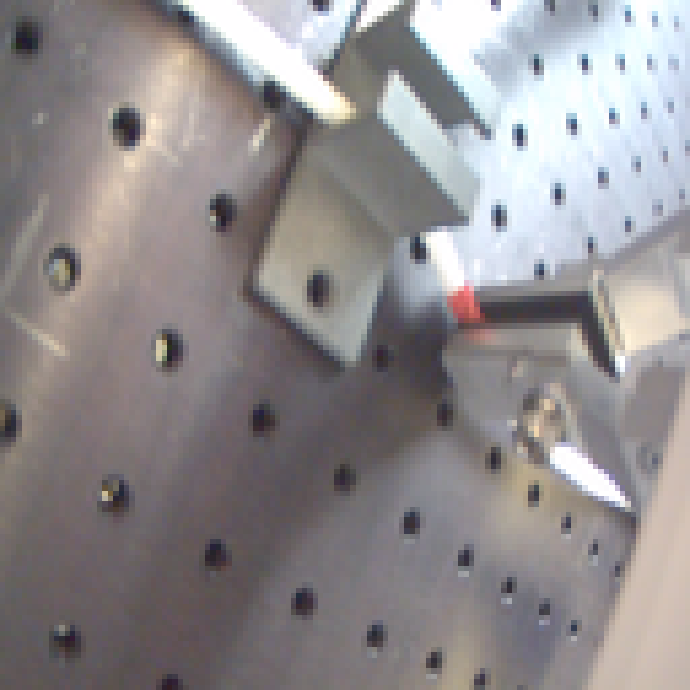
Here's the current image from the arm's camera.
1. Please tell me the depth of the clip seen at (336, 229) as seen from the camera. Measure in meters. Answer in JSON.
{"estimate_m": 0.127}
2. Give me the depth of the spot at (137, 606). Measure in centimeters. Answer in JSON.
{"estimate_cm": 10.5}
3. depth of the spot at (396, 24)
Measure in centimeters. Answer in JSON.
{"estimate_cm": 11.3}
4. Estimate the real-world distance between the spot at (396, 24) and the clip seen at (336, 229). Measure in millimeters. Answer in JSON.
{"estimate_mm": 37}
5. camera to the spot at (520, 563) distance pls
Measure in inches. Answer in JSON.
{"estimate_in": 6.9}
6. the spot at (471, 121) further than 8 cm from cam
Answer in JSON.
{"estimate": true}
